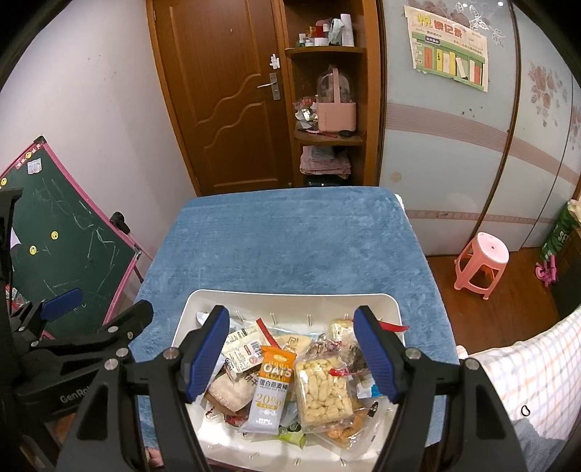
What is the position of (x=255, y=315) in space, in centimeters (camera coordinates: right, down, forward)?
(-6.0, 10.9, 35.6)

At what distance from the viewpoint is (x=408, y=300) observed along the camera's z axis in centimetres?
36.7

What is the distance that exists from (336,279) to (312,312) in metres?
0.11

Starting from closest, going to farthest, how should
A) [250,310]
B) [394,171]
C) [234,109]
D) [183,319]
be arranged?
[183,319] → [250,310] → [394,171] → [234,109]

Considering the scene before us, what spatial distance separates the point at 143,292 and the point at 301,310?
0.39 meters

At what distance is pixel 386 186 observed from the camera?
3.045ft

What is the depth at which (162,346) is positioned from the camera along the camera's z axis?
34.7 cm

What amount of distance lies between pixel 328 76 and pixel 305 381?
1030 mm

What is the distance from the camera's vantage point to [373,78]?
572 millimetres

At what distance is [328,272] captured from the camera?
1.431ft

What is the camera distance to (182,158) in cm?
149.4

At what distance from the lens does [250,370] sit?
263mm

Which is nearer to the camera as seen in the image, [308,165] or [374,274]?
[374,274]

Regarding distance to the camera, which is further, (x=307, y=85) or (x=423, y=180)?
(x=307, y=85)

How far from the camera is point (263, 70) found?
104.2 cm

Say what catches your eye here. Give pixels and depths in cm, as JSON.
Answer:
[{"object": "pink stool", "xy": [481, 261], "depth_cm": 86.1}, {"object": "white tray", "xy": [291, 299], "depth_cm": 31.9}, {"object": "blue-covered table", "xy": [291, 235], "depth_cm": 51.7}, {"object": "orange-and-white oat bar", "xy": [274, 385], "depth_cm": 24.2}]

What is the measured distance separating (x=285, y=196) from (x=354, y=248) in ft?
0.89

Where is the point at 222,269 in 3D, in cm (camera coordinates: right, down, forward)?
(-15.0, 4.2, 46.9)
